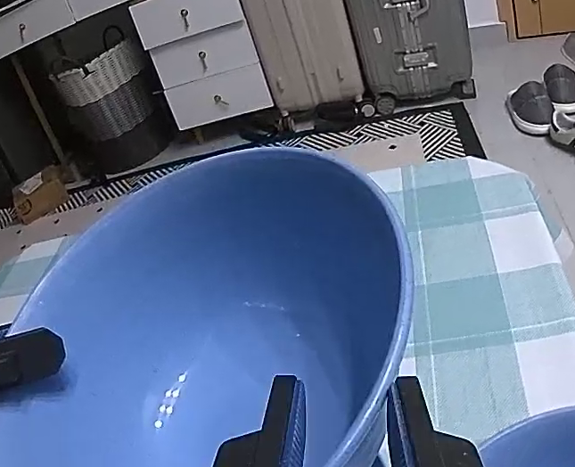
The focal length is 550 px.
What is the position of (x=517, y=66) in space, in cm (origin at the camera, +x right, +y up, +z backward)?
(89.9, 67.6, -196.9)

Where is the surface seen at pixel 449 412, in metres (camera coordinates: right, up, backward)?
(0.115, -0.129, -0.366)

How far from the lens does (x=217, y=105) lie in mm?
1966

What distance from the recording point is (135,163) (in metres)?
2.150

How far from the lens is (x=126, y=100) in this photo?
202.8cm

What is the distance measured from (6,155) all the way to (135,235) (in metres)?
2.246

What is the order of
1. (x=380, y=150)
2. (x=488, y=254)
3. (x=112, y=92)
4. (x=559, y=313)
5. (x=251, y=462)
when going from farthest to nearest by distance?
1. (x=112, y=92)
2. (x=380, y=150)
3. (x=488, y=254)
4. (x=559, y=313)
5. (x=251, y=462)

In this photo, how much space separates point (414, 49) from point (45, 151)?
65.63 inches

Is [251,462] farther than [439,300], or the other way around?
[439,300]

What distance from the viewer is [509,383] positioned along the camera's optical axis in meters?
0.369

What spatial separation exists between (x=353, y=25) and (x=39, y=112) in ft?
4.458

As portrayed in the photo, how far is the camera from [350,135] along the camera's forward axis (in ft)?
5.879

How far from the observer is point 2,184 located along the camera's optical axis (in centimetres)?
218.8

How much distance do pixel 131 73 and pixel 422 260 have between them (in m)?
1.798

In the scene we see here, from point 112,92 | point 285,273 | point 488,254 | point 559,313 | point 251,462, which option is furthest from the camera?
point 112,92

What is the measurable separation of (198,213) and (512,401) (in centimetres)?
26.5

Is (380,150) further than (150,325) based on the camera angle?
Yes

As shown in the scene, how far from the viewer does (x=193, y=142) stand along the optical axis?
7.042 ft

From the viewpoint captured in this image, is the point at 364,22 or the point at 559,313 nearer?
the point at 559,313

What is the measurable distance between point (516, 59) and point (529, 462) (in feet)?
6.962

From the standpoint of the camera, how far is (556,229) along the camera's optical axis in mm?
1168

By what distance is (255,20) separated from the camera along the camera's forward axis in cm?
173.4

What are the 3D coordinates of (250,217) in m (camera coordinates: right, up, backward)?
(-0.016, 0.007, -0.228)
